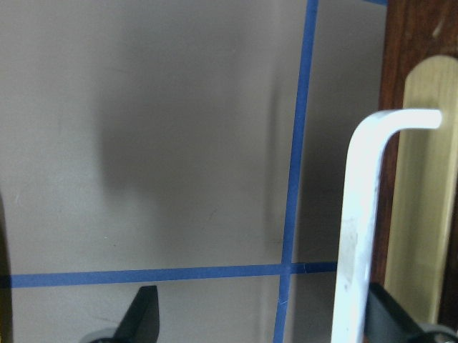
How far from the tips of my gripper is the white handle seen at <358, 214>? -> roughly 0.062 m
